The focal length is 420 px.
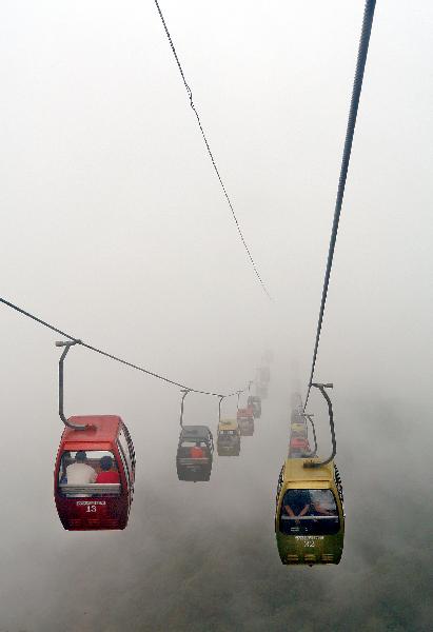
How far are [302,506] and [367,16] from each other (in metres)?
11.5

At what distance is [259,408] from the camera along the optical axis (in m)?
46.8

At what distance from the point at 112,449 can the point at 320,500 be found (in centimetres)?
580

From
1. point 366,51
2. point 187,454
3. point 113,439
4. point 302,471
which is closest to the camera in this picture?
point 366,51

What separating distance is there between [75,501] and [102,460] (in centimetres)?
111

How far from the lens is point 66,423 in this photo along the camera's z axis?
10031mm

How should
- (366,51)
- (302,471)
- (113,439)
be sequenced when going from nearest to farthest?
(366,51) → (113,439) → (302,471)

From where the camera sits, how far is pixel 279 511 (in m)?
11.4

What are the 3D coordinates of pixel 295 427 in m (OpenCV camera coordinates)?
(8.13, 11.44, 43.12)

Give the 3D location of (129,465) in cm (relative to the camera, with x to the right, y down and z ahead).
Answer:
(-231, 395, 1109)

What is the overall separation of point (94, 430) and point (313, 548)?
22.2 feet

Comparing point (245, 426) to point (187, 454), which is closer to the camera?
point (187, 454)

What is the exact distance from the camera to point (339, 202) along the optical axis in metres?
4.38

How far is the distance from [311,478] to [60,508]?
21.3 ft

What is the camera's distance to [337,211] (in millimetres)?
4523

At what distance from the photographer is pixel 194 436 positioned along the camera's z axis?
846 inches

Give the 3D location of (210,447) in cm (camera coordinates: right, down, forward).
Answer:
(-32, 668, 2136)

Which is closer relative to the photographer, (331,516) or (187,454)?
(331,516)

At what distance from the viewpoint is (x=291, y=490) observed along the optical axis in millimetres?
11367

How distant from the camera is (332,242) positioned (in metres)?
5.13

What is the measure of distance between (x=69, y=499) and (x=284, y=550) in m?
5.94

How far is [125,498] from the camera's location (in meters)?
10.2

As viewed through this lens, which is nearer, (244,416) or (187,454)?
(187,454)
